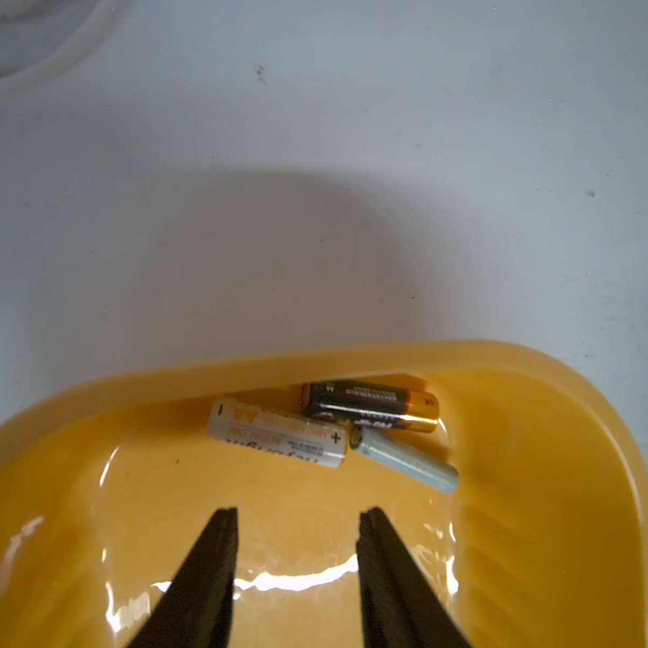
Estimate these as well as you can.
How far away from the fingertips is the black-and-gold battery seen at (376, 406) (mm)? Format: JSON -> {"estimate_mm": 48}
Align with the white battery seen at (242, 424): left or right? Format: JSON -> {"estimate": "left"}
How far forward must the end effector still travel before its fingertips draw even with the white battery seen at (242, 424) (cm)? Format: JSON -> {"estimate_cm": 3.1}
